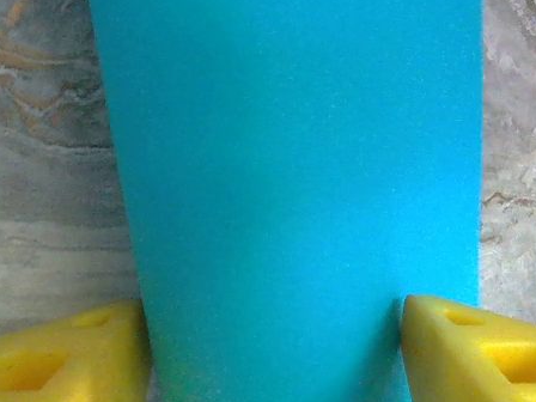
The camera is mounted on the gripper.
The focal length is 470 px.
Question: sideways move needed to align with the blue paper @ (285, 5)?
Answer: right by 0.1cm

Question: At what distance from the camera does the blue paper appear?
Answer: 7.1cm

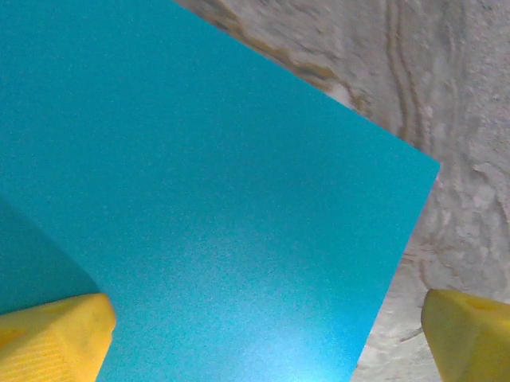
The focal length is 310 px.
Question: sideways move needed to align with the blue paper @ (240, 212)?
Answer: left by 0.8cm

Question: At what distance from the camera does the blue paper appear?
Answer: 10.4cm

